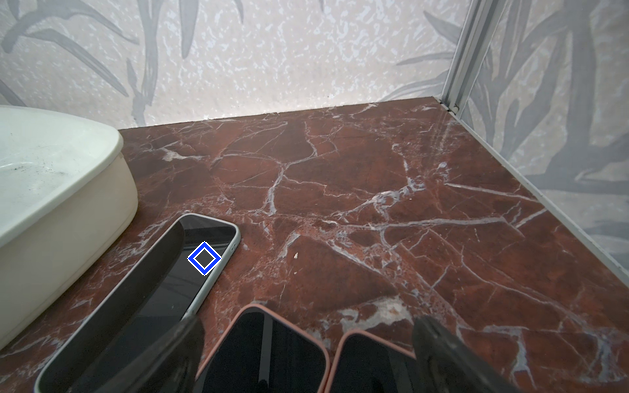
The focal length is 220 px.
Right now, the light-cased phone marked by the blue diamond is fourteen centimetres from the gripper tips.
